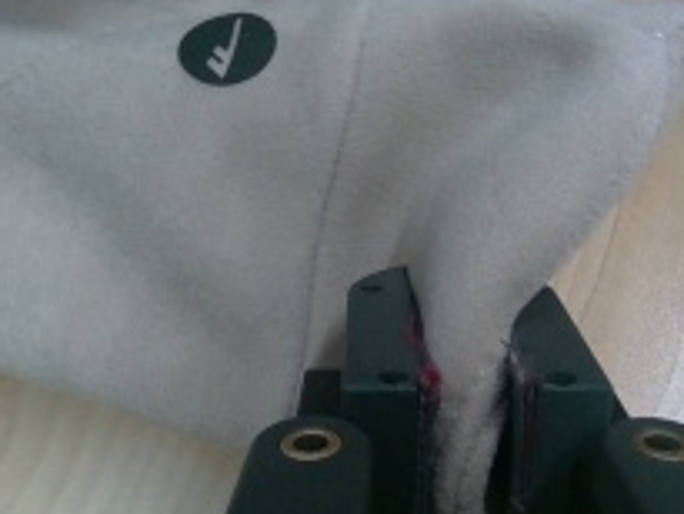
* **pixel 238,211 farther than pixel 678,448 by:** 5.0cm.
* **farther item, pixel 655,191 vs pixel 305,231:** Pixel 655,191.
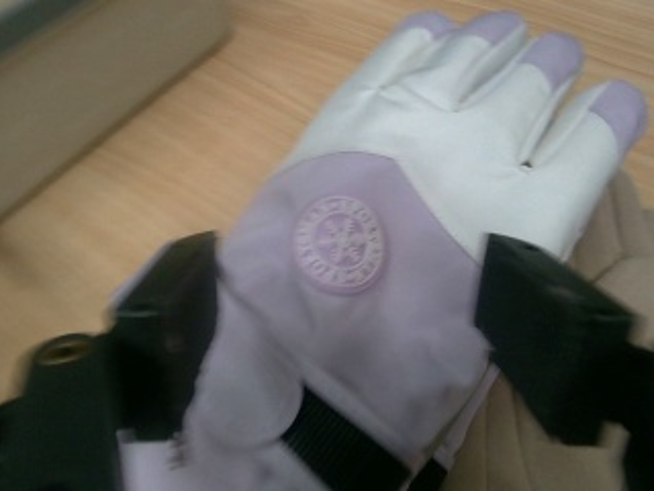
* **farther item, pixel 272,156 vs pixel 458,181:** Pixel 272,156.
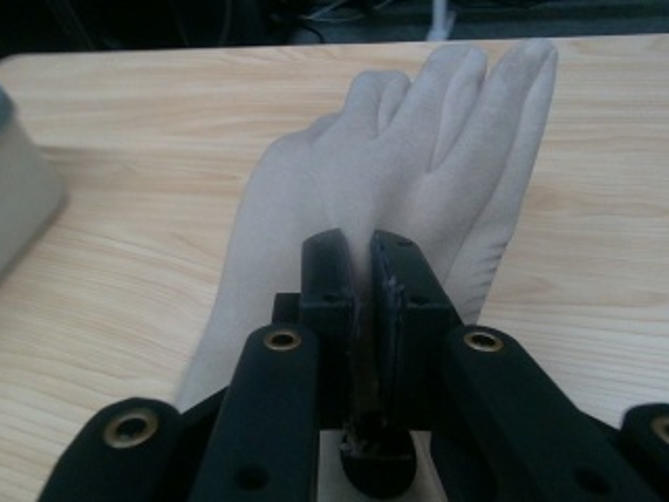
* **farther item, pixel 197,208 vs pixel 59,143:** Pixel 59,143.
